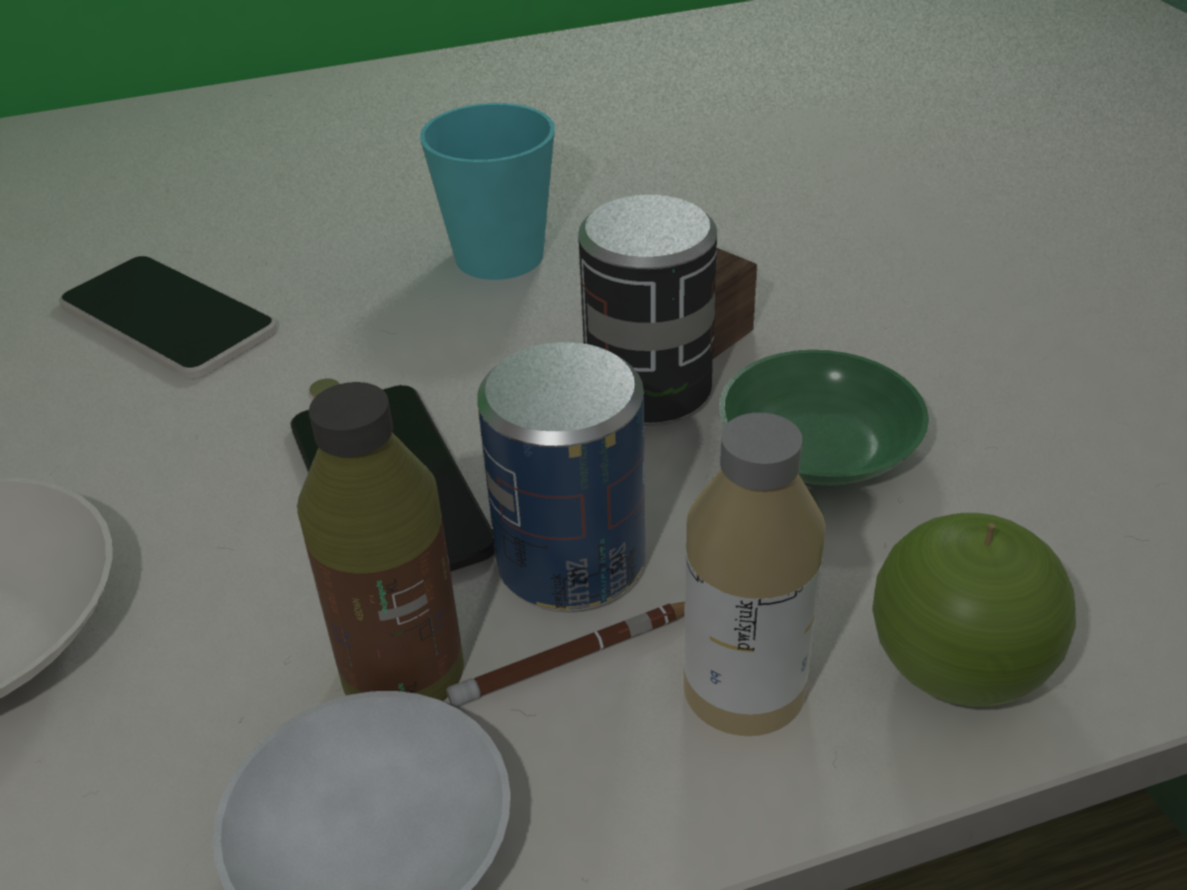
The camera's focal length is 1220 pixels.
Taking depth into account, the bottle @ <752, 581> and the cup @ <492, 191> are 38.7 cm apart.
The physical width of the cup comes out to 7.2 cm.
For the bottle @ <752, 581>, the width is 5.2 cm.
Measured end to end, the cup is approximately 11.8 cm.
The vector from the bowl @ <834, 410> to the phone @ <168, 315> has a length of 42.3 cm.
